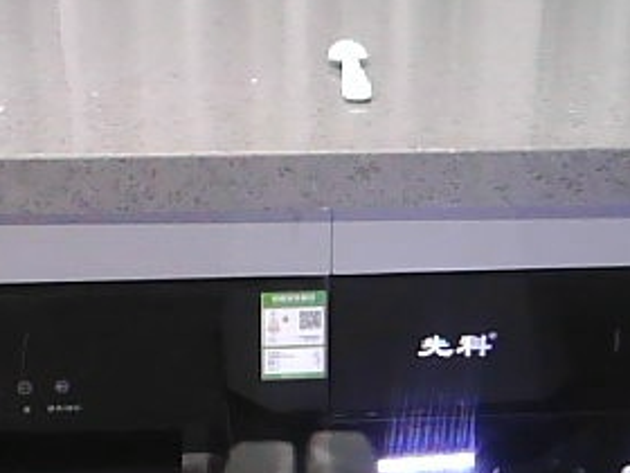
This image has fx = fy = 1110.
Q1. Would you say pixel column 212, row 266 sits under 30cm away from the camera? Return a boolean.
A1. False

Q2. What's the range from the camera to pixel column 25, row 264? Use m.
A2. 0.682

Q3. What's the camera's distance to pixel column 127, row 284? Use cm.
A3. 69.4

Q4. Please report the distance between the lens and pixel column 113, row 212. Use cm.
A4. 67.3

